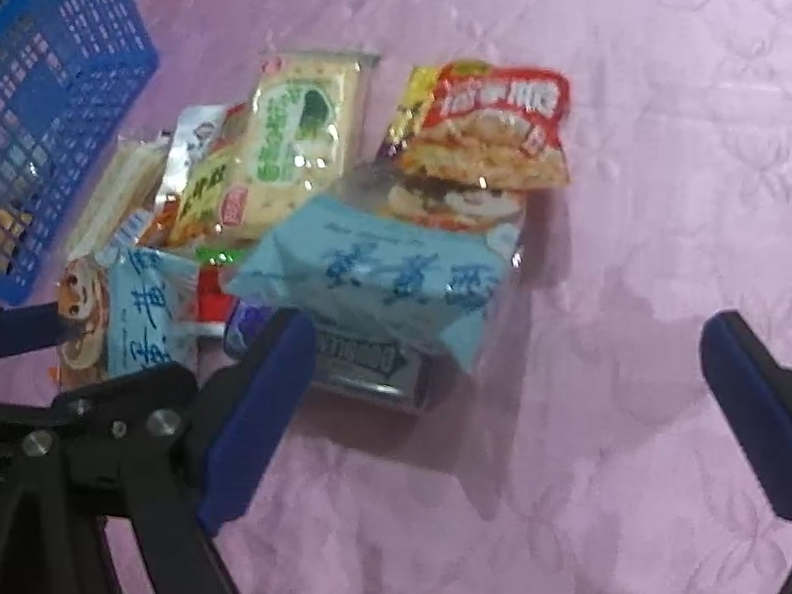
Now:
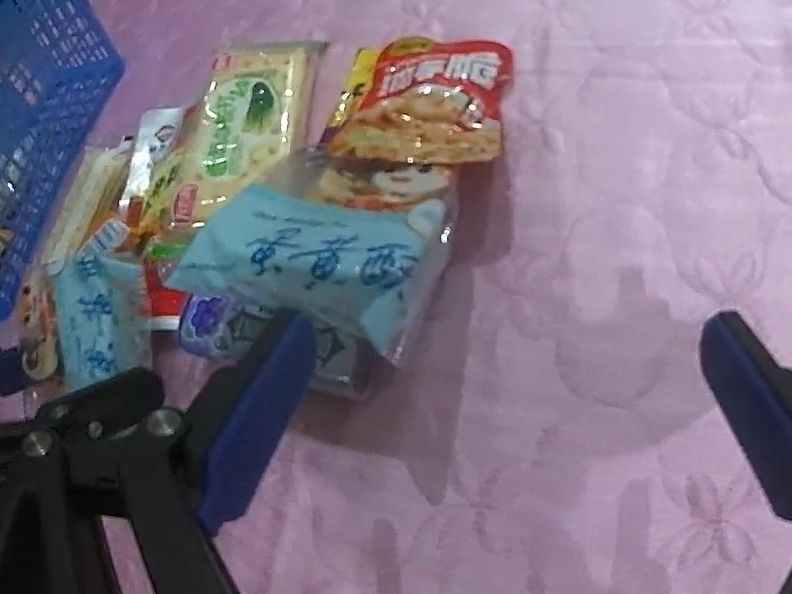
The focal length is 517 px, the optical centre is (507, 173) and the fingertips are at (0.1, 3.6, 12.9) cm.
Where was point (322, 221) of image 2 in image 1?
[398, 238]
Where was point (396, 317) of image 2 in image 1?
[479, 337]
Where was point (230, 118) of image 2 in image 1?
[282, 124]
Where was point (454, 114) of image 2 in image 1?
[516, 140]
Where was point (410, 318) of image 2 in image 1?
[488, 338]
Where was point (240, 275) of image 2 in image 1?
[311, 287]
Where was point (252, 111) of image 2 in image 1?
[305, 118]
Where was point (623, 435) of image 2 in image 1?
[674, 457]
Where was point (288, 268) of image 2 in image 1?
[367, 282]
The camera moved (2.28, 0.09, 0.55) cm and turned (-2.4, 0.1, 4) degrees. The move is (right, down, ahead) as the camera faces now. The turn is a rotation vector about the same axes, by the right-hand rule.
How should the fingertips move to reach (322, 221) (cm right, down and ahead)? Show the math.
In image 1: (398, 238)
Lens distortion: too large to triangulate
Estimated depth ≈ 14.4 cm
Right of the camera ≈ -5.4 cm
Down from the camera ≈ 1.4 cm
From the fingertips = (right, down, depth) − fingertips = (-5.4, 1.4, 14.4) − (0.1, 3.6, 12.9) = (-5.5, -2.2, 1.5) cm
Would closing now pinch that exact spot? no
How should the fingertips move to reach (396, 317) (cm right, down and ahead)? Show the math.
In image 1: (479, 337)
Lens distortion: small
Corrected for the turn = (479, 337) rotated by (2.4, -0.1, -4) degrees = (489, 315)
Parallax in x = 489 − 396 = 93 px
Pixels from centre = 489 − 507 = -18 px
Depth = (focal length × move right − pixels from centre × move ahead) / parallax = (517 × 2.28 − (-18) × 0.55) / 93 = (1178.76 − (-9.9)) / 93 = 1188.66 / 93 = 12.8 cm
Right of the camera ≈ -2.9 cm
Down from the camera ≈ 3.7 cm
From the fingertips = (right, down, depth) − fingertips = (-2.9, 3.7, 12.8) − (0.1, 3.6, 12.9) = (-3.0, 0.1, -0.1) cm
Would closing now pinch that exact spot? maybe
